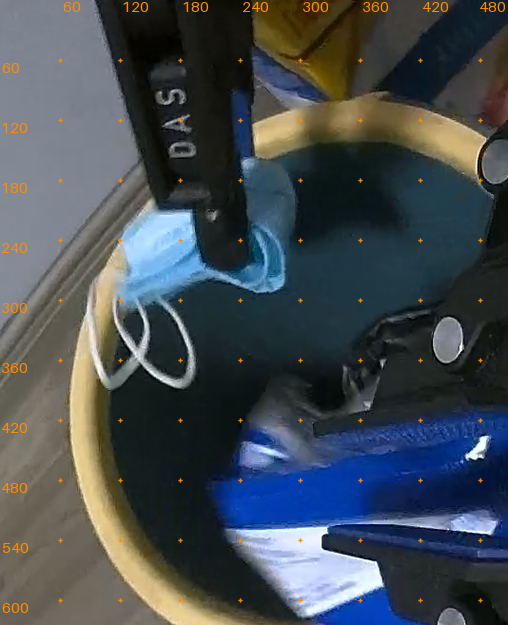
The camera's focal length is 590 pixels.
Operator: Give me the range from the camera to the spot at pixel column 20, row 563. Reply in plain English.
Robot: The camera is separated from the spot at pixel column 20, row 563 by 26.1in.
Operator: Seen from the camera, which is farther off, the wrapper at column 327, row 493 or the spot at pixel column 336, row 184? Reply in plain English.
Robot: From the camera's viewpoint, the farther of the wrapper at column 327, row 493 and the spot at pixel column 336, row 184 is the spot at pixel column 336, row 184.
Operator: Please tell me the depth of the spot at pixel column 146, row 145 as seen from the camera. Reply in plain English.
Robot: The spot at pixel column 146, row 145 is at a depth of 5.0in.
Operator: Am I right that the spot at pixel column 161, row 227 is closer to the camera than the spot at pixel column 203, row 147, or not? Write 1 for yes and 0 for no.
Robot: 0
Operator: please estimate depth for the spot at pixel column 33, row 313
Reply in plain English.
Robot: From where the picture was taken, the spot at pixel column 33, row 313 is about 27.3in away.
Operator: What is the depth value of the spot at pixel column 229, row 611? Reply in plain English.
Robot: From where the picture was taken, the spot at pixel column 229, row 611 is about 8.7in away.
